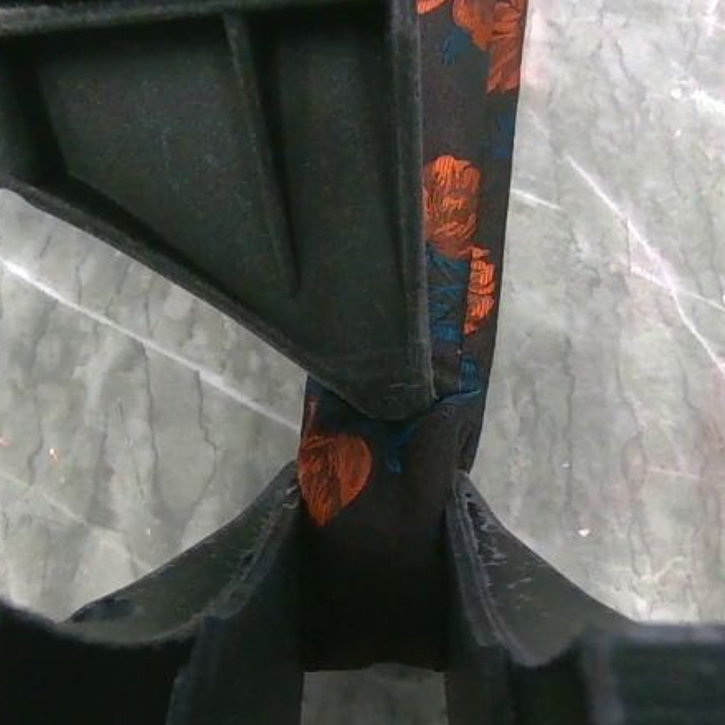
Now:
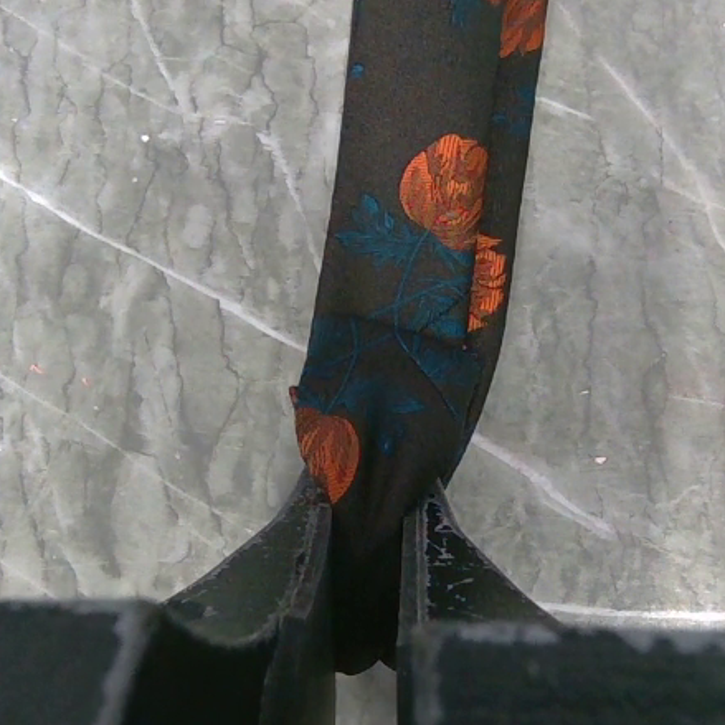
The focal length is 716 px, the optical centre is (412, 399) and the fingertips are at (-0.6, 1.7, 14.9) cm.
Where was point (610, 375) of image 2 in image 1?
[590, 448]
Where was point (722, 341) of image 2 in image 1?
[694, 415]
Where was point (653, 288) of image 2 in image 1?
[626, 365]
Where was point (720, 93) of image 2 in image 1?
[678, 190]
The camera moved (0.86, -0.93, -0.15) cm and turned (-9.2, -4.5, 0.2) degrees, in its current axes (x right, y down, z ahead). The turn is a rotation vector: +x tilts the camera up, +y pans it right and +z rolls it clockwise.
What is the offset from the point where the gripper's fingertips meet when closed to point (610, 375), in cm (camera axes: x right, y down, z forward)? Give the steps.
Match in image 1: (590, 448)
Lens distortion: small
With the camera's turn undone = (590, 448) rotated by (9.2, 4.5, -0.2) degrees = (652, 332)
Shift in y = 332 - 375 = -43 px
Pixels from centre = 332 - 399 = -67 px
Depth = (focal length * move down - pixels from centre * move ahead) / shift = (716 * (-0.93) - (-67) * (-0.15)) / (-43) = (-665.88 - 10.05) / (-43) = -675.93 / (-43) = 15.7 cm
Right of the camera = (x - centre x) * depth / focal length = (610 - 412) * 15.7 / 716 = 4.3 cm
Down from the camera = (y - centre y) * depth / focal length = (375 - 399) * 15.7 / 716 = -0.5 cm
Offset = (right, down, depth) - fingertips = (4.3, -0.5, 15.7) - (-0.6, 1.7, 14.9) = (4.9, -2.2, 0.8) cm
Would closing now pinch that exact spot? no
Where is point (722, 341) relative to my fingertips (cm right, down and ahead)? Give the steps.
Match in image 1: (694, 415)
Lens distortion: small
With the camera's turn undone = (694, 415) rotated by (9.2, 4.5, -0.2) degrees = (764, 297)
Shift in y = 297 - 341 = -44 px
Pixels from centre = 297 - 399 = -102 px
Depth = (focal length * move down - pixels from centre * move ahead) / shift = (716 * (-0.93) - (-102) * (-0.15)) / (-44) = (-665.88 - 15.3) / (-44) = -681.18 / (-44) = 15.5 cm
Right of the camera = (x - centre x) * depth / focal length = (722 - 412) * 15.5 / 716 = 6.7 cm
Down from the camera = (y - centre y) * depth / focal length = (341 - 399) * 15.5 / 716 = -1.3 cm
Offset = (right, down, depth) - fingertips = (6.7, -1.3, 15.5) - (-0.6, 1.7, 14.9) = (7.3, -3.0, 0.6) cm
Would closing now pinch that exact spot? no
